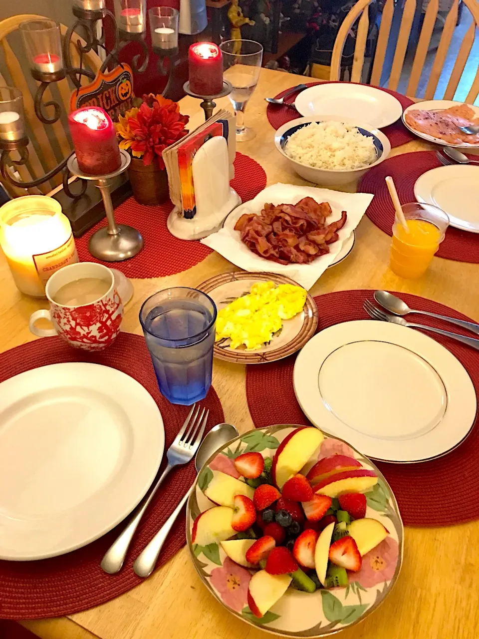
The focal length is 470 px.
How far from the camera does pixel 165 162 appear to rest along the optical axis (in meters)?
1.04

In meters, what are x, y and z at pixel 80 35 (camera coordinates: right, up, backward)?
(-0.70, 1.25, -2.08)

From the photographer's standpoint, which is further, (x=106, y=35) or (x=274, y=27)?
(x=274, y=27)

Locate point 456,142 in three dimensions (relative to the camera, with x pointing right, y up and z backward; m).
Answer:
(0.66, 0.54, -1.44)

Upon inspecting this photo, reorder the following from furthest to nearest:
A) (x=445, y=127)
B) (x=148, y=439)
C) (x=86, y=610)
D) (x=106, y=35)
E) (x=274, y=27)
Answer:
(x=274, y=27) → (x=106, y=35) → (x=445, y=127) → (x=148, y=439) → (x=86, y=610)

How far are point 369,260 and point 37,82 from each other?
1881mm

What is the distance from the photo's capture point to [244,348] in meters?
0.90

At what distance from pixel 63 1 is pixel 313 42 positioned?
2159 millimetres

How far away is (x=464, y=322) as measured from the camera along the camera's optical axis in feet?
3.08

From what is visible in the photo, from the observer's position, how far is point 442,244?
44.8 inches

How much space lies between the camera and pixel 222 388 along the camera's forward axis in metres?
0.85

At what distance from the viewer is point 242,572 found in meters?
0.57

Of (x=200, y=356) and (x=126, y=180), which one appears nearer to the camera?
(x=200, y=356)

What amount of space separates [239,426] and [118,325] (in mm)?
290

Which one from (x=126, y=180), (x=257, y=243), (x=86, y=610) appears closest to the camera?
(x=86, y=610)

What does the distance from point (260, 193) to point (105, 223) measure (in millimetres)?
404

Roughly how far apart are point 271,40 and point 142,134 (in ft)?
8.73

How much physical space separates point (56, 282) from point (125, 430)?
0.99 feet

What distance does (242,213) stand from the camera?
3.81 feet

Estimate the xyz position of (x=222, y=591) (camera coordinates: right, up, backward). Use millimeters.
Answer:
(-20, -318, -551)

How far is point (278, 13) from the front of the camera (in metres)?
3.16

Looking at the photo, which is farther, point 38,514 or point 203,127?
point 203,127

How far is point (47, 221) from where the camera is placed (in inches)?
35.3
